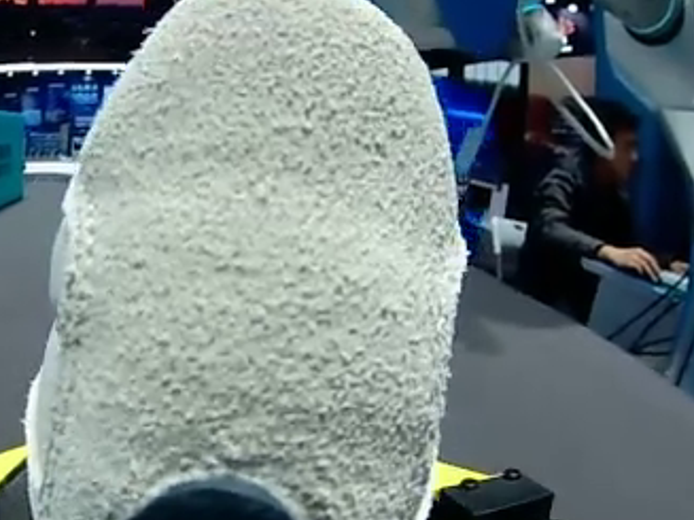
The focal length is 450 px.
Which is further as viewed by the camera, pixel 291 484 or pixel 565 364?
pixel 565 364

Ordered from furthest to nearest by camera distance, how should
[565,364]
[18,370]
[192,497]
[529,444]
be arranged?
[565,364] → [529,444] → [18,370] → [192,497]

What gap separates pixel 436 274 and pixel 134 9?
6.068 metres

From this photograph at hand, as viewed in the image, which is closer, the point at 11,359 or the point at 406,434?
the point at 406,434

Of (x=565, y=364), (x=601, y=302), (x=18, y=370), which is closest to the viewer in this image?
(x=18, y=370)

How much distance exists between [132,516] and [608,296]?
1270 mm

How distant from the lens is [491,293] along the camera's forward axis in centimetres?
44.2

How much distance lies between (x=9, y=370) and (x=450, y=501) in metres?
0.186

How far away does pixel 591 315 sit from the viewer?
1.151m

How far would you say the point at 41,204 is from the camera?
53.5cm

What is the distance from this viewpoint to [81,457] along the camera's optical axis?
4.4 centimetres

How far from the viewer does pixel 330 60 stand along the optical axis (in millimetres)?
57

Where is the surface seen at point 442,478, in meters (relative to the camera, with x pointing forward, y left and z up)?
(0.088, -0.023, -0.046)

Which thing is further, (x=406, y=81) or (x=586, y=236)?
(x=586, y=236)

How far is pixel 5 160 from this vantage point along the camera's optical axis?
47.3cm

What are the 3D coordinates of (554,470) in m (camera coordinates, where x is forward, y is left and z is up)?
(0.166, -0.097, -0.086)

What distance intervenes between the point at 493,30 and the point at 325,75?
10.60 inches

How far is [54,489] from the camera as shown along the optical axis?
0.043 metres

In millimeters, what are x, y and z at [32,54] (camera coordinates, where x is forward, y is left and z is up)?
(4059, 3580, 2657)

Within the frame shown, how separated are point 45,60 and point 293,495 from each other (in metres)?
5.955

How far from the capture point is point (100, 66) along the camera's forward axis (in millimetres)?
4541

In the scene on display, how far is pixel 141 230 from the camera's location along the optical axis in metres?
0.050

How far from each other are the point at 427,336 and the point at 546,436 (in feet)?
0.580
